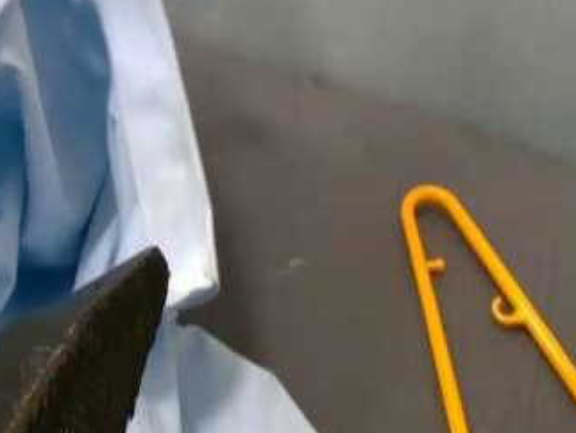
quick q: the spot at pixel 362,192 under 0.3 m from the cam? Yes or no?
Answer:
No
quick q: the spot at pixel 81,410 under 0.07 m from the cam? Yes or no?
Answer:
No
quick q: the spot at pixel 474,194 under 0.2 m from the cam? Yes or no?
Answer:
No
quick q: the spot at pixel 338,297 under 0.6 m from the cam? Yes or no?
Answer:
Yes
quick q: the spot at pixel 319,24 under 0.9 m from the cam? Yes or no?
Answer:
Yes
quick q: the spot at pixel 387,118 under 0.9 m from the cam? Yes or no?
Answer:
Yes
